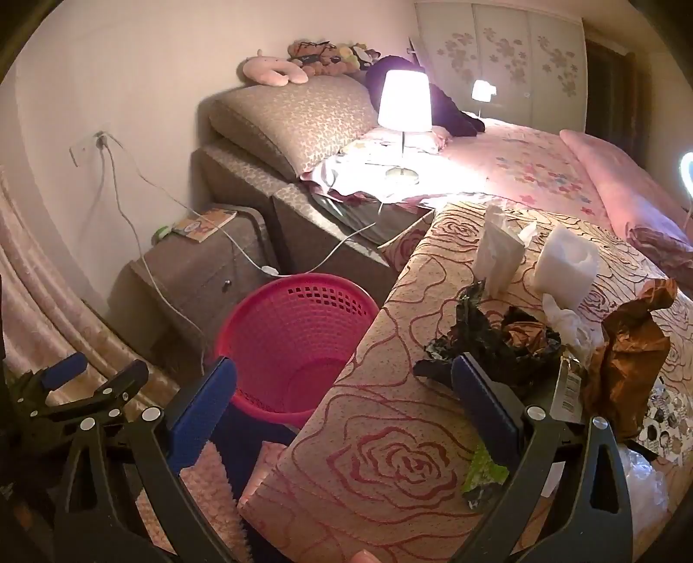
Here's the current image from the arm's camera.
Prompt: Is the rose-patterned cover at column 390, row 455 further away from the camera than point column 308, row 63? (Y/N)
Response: N

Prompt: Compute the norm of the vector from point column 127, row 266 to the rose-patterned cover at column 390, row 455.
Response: about 1091 millimeters

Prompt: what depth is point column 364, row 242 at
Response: about 817 millimeters

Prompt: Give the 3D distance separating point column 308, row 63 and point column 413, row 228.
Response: about 1301 millimeters

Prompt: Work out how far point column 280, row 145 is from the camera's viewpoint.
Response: about 828 millimeters

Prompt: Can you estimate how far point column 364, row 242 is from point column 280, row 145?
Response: about 459 millimeters

